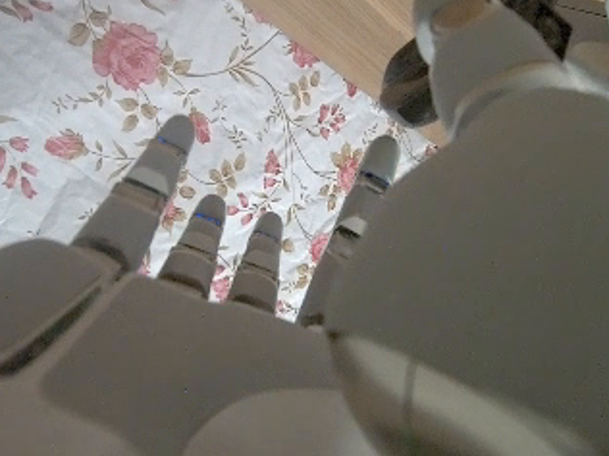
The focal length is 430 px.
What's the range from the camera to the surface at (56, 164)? 50.6 cm.
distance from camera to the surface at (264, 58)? 63.1 cm.
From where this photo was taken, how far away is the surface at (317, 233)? 71.7 cm.
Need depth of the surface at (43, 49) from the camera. 48.1 cm.
